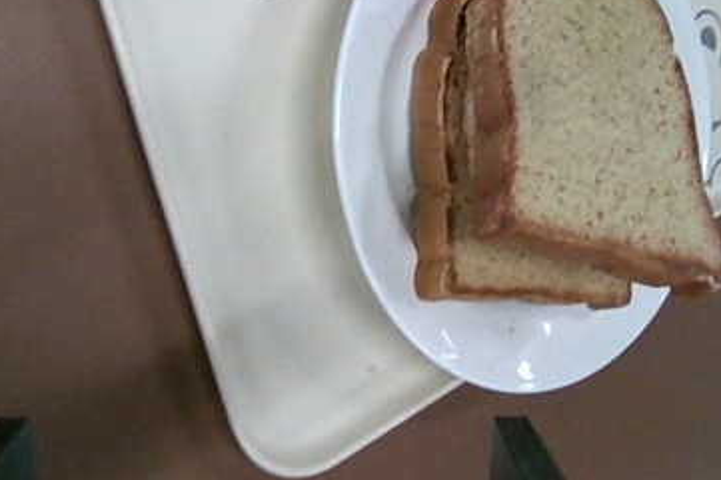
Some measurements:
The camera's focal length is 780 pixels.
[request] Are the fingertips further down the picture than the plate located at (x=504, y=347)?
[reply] yes
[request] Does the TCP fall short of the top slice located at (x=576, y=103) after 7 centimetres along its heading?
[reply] yes
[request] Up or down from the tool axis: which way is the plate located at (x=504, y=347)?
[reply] down
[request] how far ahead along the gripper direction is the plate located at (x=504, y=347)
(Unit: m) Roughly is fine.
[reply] 0.16 metres
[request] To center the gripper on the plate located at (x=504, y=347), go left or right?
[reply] right
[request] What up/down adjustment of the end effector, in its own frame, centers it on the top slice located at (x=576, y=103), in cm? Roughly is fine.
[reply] up 7 centimetres
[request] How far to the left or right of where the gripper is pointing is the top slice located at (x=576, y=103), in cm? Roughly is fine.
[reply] right 11 centimetres
